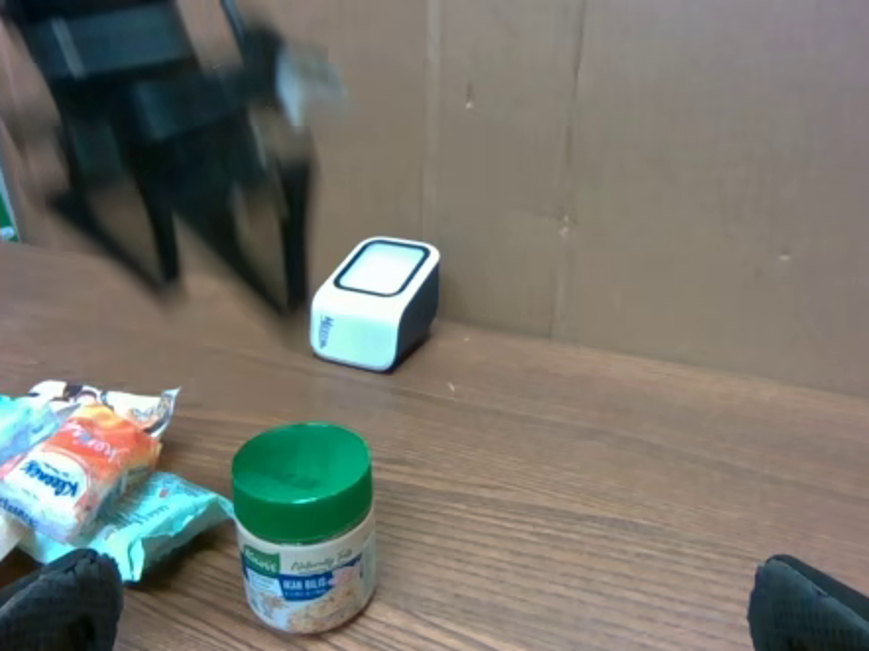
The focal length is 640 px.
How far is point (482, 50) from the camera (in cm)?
57.3
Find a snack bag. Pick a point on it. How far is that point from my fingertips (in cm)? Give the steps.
Where the fingertips would meet: pixel (447, 586), depth ≈ 9.5 cm
Snack bag: pixel (54, 484), depth ≈ 31.9 cm
Ahead = object depth − fingertip depth = 31.9 − 9.5 = 22.4 cm
Right of the fingertips ≈ -19.9 cm
Down from the fingertips ≈ 3.2 cm
Distance = √(ahead² + right² + down²) = √(22.4² + (-19.9)² + 3.2²) = 30.1 cm
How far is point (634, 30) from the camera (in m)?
0.519
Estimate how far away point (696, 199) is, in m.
0.547
